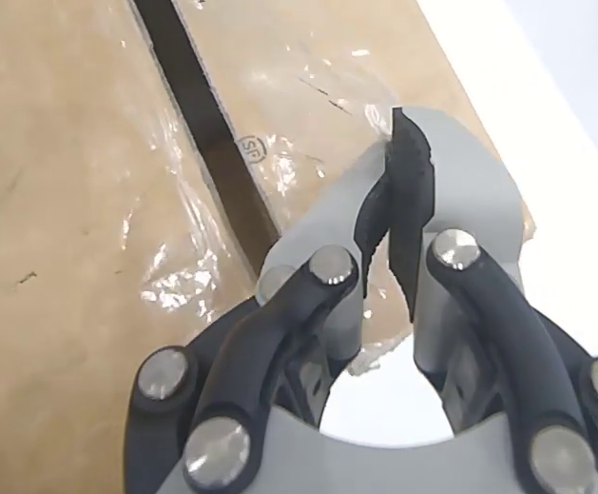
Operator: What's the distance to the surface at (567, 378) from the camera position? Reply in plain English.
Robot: It's roughly 6.6 centimeters from the lens.
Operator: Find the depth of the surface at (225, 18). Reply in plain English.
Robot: Roughly 16.6 centimeters.
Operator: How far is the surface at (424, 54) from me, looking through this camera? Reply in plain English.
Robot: It's 18.2 centimeters away.
